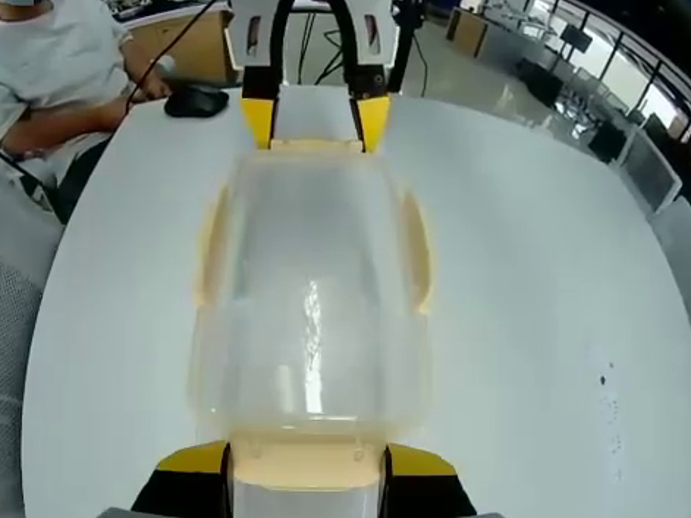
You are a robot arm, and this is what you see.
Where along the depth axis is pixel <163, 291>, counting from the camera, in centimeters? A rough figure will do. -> approx. 22 cm
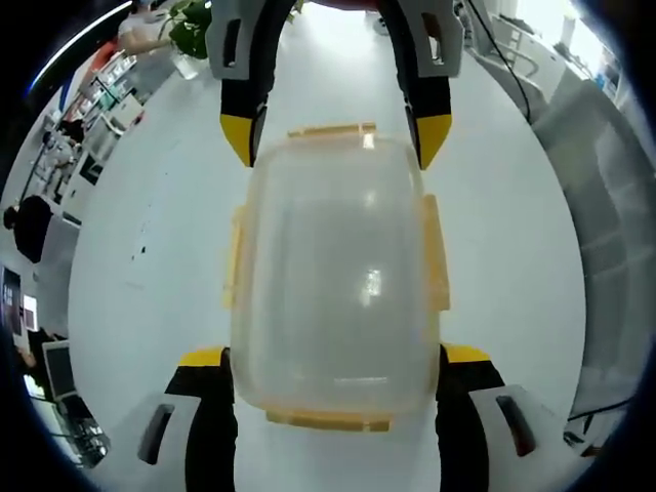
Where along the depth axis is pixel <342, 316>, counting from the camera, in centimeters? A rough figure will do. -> approx. 17 cm
